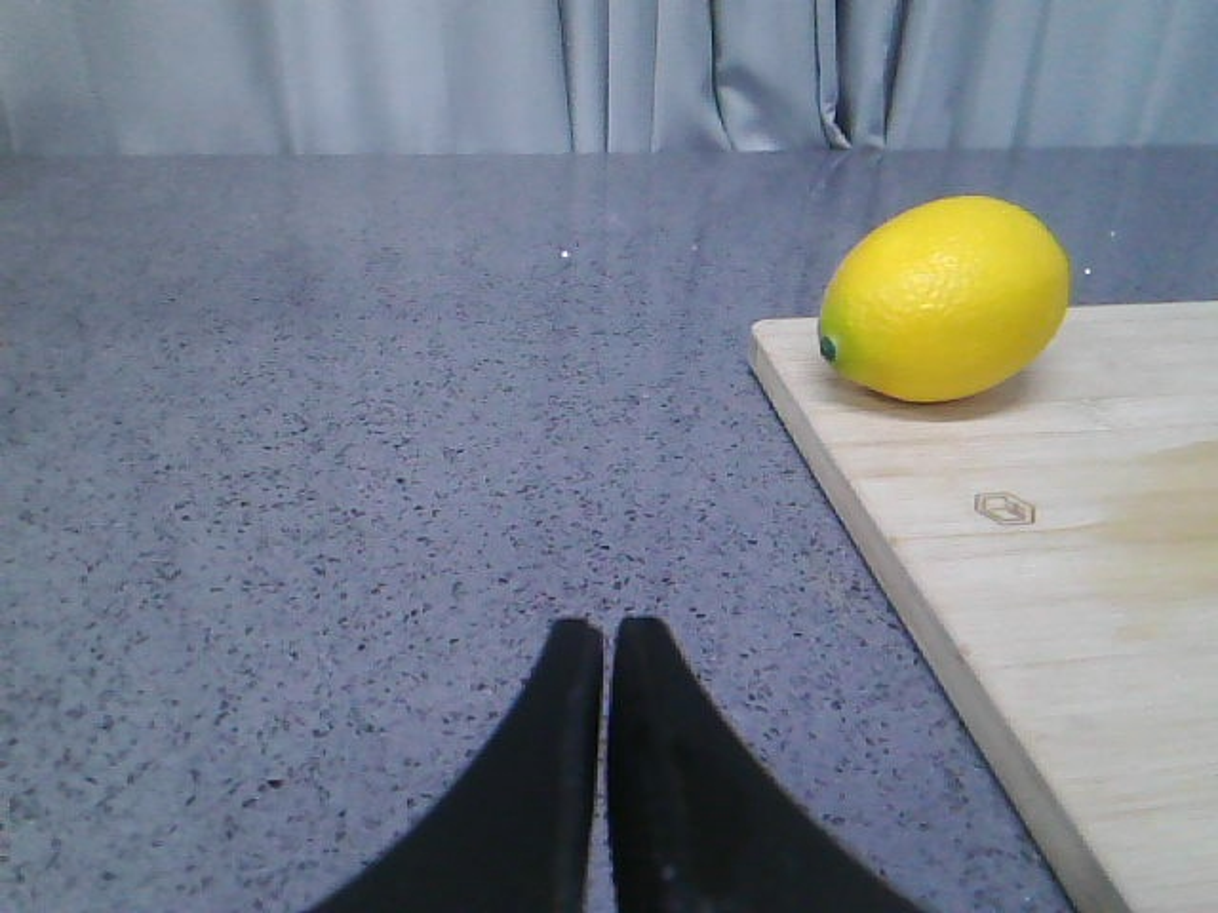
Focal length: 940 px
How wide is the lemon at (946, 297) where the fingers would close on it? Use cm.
approx. 7.8 cm

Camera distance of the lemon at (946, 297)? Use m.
approx. 0.293 m

